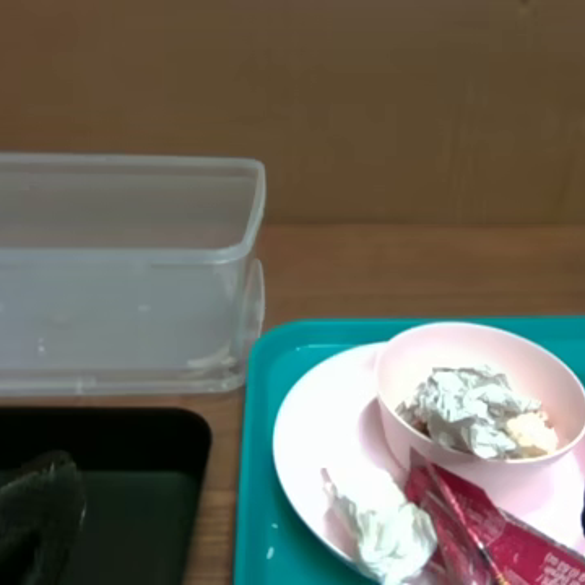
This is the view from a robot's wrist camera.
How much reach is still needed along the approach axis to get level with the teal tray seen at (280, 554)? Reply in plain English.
Along the gripper's pointing direction, the teal tray seen at (280, 554) lies ahead of the fingertips by 106 millimeters.
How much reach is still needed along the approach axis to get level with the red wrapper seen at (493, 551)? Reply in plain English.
Along the gripper's pointing direction, the red wrapper seen at (493, 551) lies ahead of the fingertips by 88 millimeters.
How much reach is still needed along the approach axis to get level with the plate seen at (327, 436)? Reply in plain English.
Along the gripper's pointing direction, the plate seen at (327, 436) lies ahead of the fingertips by 178 millimeters.
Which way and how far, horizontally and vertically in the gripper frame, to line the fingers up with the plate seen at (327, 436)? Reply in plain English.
In the tool frame, pointing the fingers straight at the plate seen at (327, 436) calls for a shift of 5 millimeters left and 145 millimeters down.
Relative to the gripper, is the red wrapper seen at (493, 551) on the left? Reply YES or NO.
NO
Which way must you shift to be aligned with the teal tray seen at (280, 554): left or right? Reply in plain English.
With respect to the fingers, the teal tray seen at (280, 554) is located on the left.
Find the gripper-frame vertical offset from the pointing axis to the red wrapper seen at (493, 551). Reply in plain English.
For the arm to point straight at the red wrapper seen at (493, 551), its up/down shift in the end effector's frame is 132 millimeters down.
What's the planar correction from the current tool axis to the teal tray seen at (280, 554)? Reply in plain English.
Aligning the claw with the teal tray seen at (280, 554) in gripper coordinates takes 27 millimeters left and 158 millimeters down.
